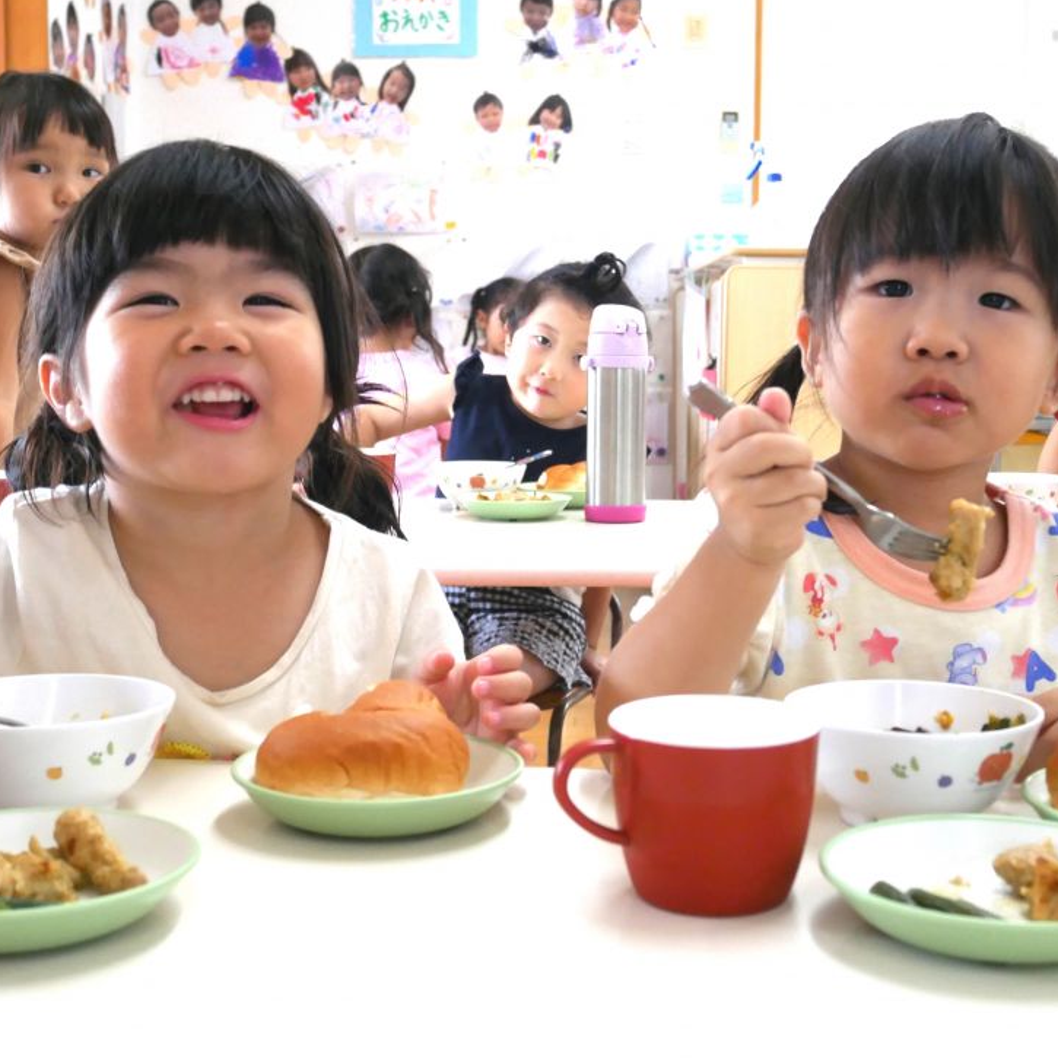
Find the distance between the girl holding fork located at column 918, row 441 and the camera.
Roughly 1.192 m from the viewpoint.

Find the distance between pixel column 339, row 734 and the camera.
Roughly 0.902 m from the viewpoint.

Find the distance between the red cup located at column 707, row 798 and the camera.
Roughly 0.787 m from the viewpoint.

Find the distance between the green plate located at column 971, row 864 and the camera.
Roughly 0.827 m from the viewpoint.

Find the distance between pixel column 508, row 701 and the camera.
Roughly 1.067 m from the viewpoint.

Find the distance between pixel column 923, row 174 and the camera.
Roughly 1.195 m from the viewpoint.

